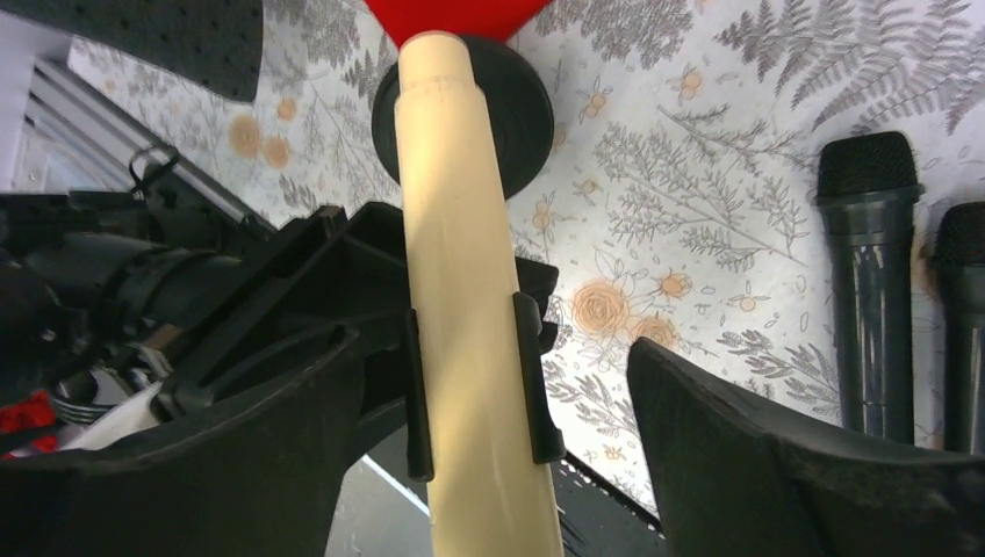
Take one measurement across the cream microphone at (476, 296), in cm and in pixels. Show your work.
Real size ≈ 2.9 cm
Opposite edges: (413, 306), (515, 291)
Size in the image = √((515 - 413)² + (306 - 291)²) = 103 px
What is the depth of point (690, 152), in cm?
32.7
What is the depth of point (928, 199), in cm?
28.5
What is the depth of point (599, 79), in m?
0.341
